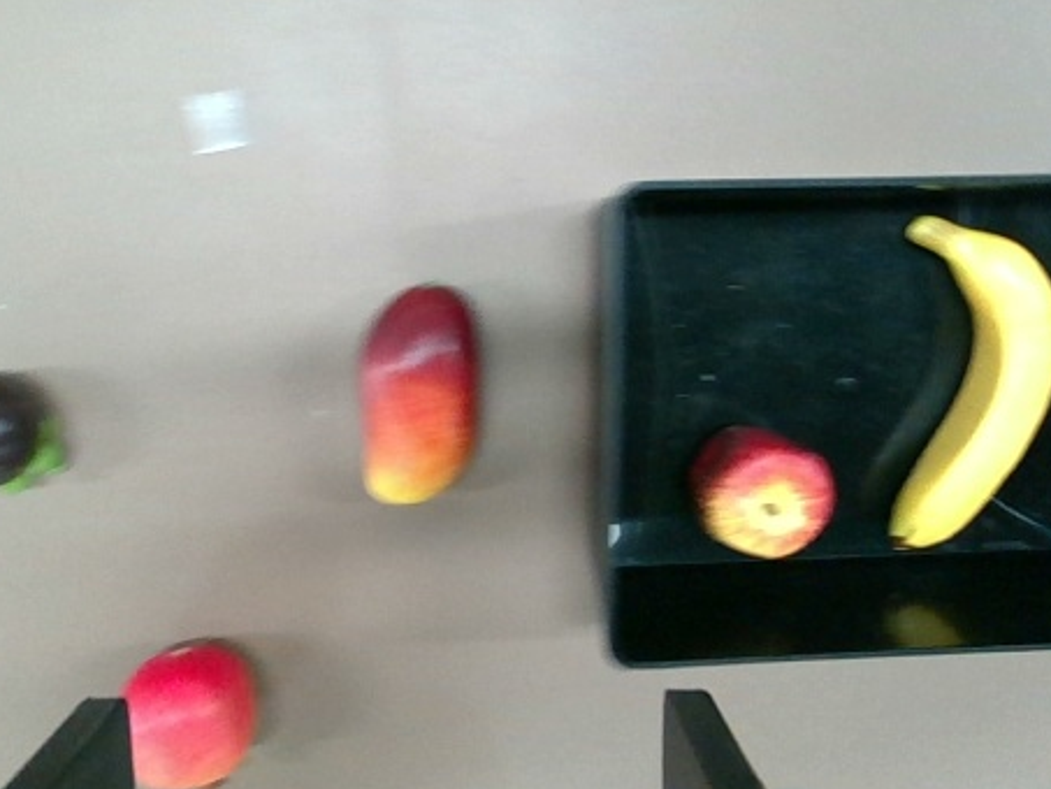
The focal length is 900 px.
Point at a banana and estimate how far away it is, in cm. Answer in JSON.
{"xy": [1001, 404], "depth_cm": 49.5}
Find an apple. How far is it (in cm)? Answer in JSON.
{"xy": [764, 490], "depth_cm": 47.3}
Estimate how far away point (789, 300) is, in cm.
51.3
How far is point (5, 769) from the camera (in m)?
0.558
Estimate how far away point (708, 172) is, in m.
0.495
